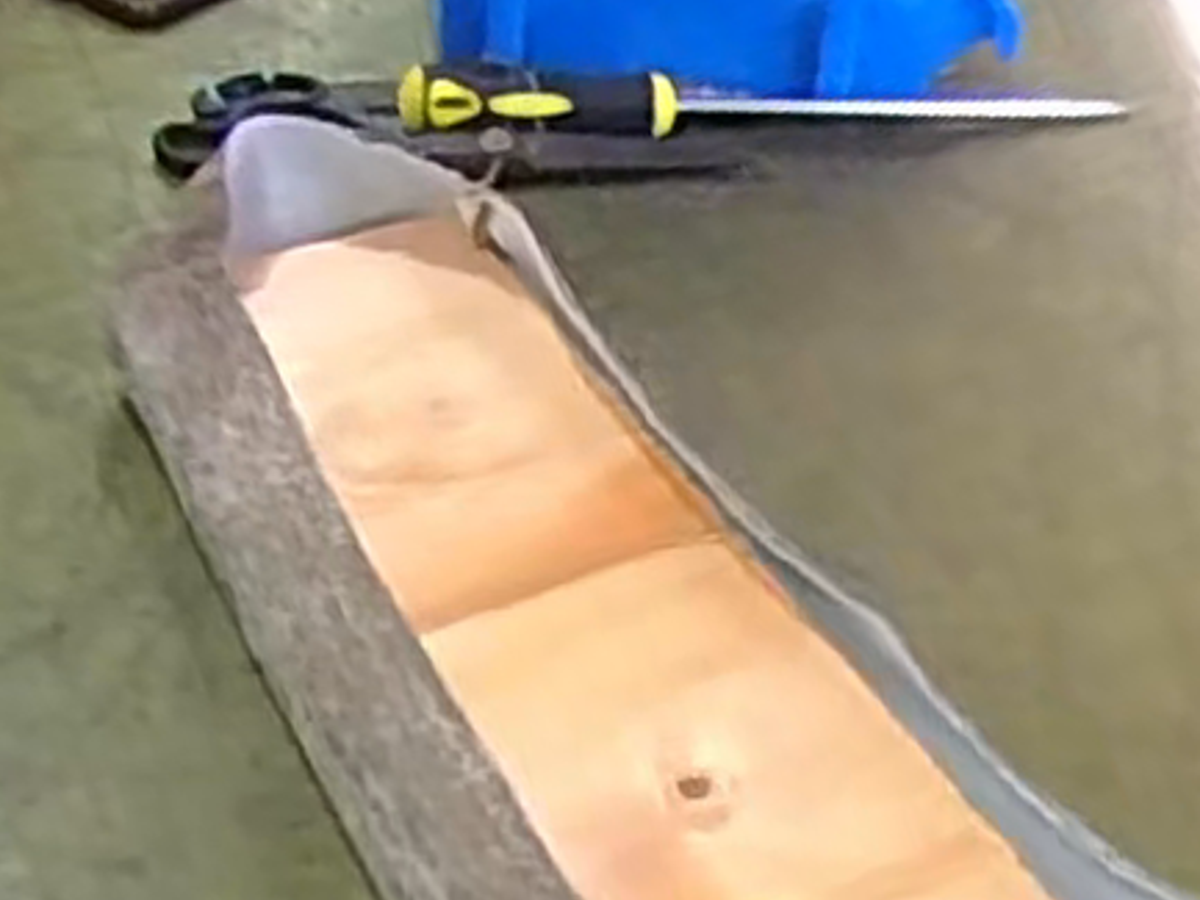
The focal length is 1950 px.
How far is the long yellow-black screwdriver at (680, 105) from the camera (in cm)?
77.8
